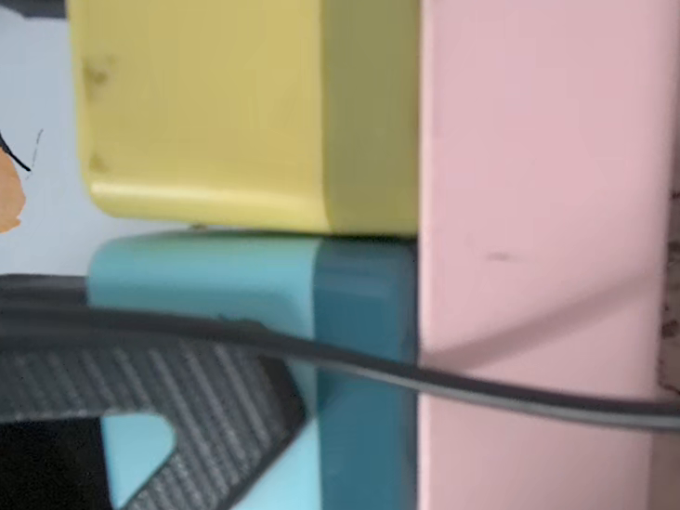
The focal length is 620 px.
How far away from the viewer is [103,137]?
88 mm

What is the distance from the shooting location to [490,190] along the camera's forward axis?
2.55 inches

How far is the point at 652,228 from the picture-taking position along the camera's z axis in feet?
0.203

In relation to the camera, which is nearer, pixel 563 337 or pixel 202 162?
pixel 563 337

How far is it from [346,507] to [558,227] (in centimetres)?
4.9

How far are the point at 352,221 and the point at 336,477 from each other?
0.033 meters

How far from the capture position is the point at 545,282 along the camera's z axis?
0.064 metres

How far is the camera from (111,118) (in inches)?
3.46

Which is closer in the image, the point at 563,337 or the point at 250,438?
the point at 563,337

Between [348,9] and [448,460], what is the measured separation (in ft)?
0.166

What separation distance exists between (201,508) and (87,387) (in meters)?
0.020

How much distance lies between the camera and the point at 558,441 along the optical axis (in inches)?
2.57

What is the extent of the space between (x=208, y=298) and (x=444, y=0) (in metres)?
0.047

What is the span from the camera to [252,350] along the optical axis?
0.081m

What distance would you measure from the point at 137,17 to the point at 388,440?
5.7 centimetres

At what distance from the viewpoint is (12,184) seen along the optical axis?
562 millimetres

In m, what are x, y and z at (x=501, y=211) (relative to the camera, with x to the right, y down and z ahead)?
(0.017, -0.004, 0.065)

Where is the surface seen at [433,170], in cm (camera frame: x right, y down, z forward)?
(1.0, -0.8, 6.6)

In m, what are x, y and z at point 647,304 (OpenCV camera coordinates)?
(0.033, 0.005, 0.063)

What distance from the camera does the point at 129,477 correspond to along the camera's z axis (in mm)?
95
